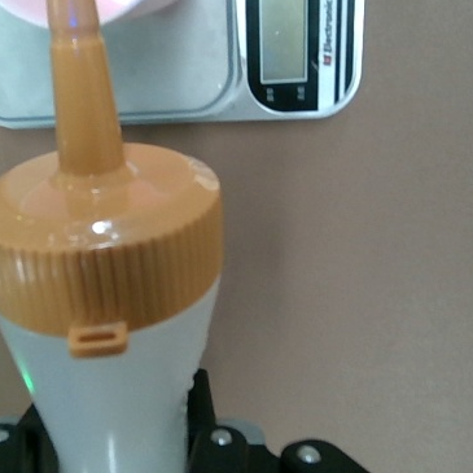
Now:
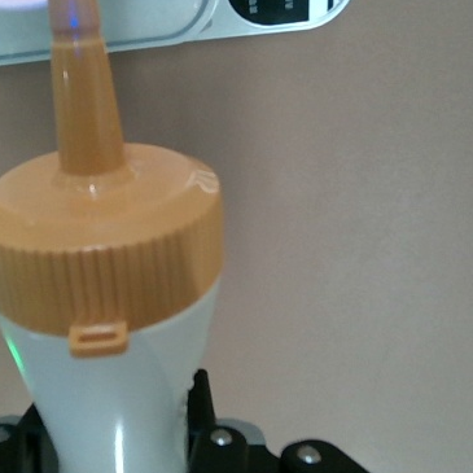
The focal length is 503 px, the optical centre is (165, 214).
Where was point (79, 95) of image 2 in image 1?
moved
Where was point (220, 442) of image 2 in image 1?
on the gripper
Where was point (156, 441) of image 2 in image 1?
moved
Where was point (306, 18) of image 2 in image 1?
[315, 108]
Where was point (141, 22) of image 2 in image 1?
[173, 97]
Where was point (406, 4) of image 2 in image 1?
[406, 109]
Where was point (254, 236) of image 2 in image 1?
[264, 325]
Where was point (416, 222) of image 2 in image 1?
[428, 326]
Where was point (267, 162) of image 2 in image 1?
[280, 247]
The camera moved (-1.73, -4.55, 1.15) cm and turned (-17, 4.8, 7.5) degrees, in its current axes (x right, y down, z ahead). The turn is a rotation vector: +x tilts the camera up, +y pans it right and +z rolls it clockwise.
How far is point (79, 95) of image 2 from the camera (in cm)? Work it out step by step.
Match in image 1: it moved, so can't triangulate
Estimated depth ≈ 9.3 cm
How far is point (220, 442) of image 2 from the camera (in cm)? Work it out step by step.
Match in image 1: it moves with the camera, so can't triangulate
Estimated depth ≈ 11.4 cm
